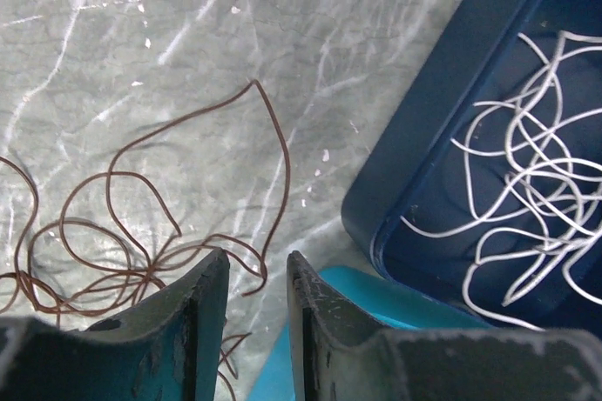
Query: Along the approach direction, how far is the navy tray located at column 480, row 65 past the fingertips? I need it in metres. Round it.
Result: 0.07 metres
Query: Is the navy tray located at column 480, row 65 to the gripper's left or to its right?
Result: Right
